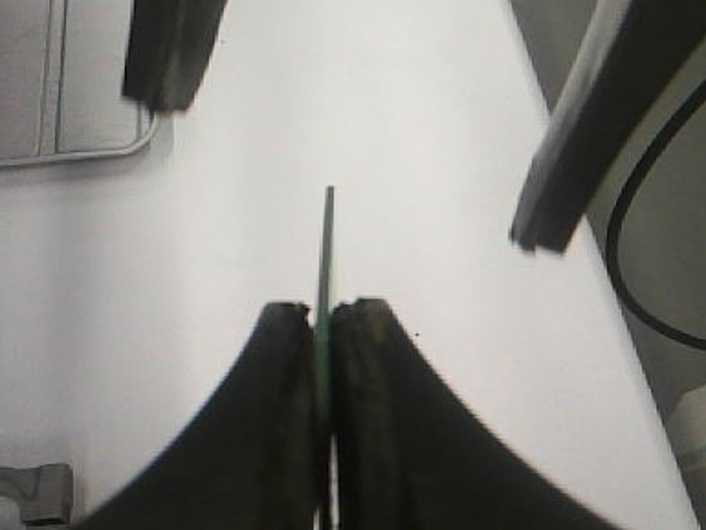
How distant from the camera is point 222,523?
7.0 cm

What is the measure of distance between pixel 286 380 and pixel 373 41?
1.170 feet

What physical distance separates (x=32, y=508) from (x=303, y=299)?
0.407ft

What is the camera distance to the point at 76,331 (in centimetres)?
36.0

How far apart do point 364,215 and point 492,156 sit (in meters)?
0.066

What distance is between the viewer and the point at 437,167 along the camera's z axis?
0.401 metres

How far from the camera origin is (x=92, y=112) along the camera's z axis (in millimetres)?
409

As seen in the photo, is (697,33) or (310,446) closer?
(310,446)

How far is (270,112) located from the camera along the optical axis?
41.4 cm

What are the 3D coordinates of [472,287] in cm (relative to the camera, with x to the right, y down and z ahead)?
(4.9, 0.9, 37.4)

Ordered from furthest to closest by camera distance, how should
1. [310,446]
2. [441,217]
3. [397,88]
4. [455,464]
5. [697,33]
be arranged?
[397,88] > [441,217] > [697,33] > [310,446] > [455,464]

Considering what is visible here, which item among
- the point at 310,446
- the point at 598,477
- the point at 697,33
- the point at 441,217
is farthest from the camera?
the point at 441,217

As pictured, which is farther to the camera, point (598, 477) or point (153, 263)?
point (153, 263)

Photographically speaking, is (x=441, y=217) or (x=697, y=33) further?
(x=441, y=217)

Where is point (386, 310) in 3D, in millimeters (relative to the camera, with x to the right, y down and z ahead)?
(4, 6, 122)

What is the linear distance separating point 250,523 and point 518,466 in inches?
1.04

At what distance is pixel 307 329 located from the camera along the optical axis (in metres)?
0.122

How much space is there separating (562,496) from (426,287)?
29.5 cm

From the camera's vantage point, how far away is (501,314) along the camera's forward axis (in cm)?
36.8

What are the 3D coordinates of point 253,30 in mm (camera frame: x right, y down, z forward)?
(-49, -117, 439)

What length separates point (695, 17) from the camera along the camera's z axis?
0.124 metres

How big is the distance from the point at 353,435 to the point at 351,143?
0.317 meters

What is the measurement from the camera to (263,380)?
10.2cm
